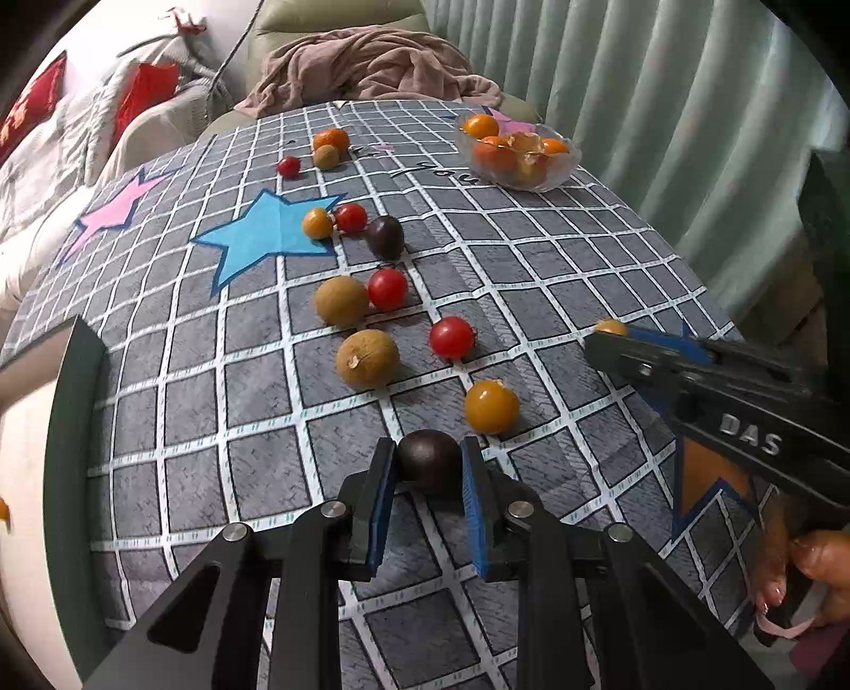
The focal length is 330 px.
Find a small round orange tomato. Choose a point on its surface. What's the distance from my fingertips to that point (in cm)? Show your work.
Where the fingertips would meet: pixel (427, 448), depth: about 13.1 cm
Small round orange tomato: pixel (491, 406), depth: about 12.8 cm
Forward = object depth - fingertip depth = 12.8 - 13.1 = -0.3 cm
Right of the fingertips: about 2.5 cm
Down from the fingertips: about -1.7 cm
Distance = sqrt(forward^2 + right^2 + down^2) = sqrt((-0.3)^2 + 2.5^2 + (-1.7)^2) = 3.0 cm
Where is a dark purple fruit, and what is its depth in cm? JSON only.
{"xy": [429, 456], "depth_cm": 10.7}
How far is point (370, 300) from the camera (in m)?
0.164
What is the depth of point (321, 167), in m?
0.263
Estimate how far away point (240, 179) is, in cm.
25.8
